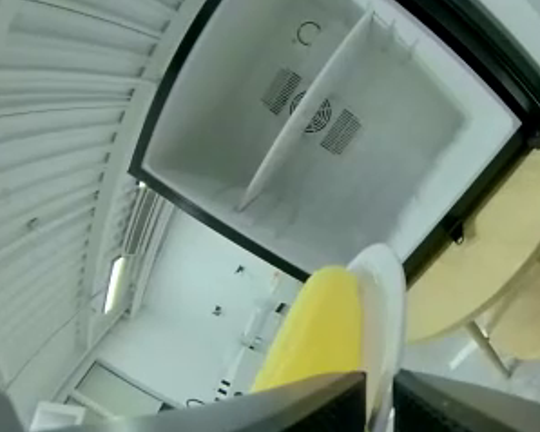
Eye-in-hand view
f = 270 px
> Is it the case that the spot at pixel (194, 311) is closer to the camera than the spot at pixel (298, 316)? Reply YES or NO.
NO
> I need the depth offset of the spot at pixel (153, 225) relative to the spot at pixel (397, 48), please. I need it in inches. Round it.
~171 in
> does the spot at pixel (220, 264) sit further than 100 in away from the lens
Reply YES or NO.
YES
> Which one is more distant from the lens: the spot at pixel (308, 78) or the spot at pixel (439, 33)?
the spot at pixel (308, 78)
